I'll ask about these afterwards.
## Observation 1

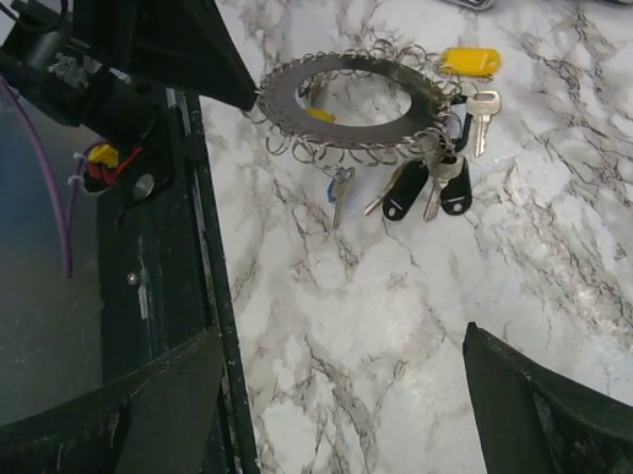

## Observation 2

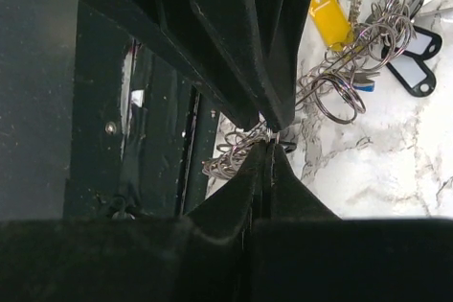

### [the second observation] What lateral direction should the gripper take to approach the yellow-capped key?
right

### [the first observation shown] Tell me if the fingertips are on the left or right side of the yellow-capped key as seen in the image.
left

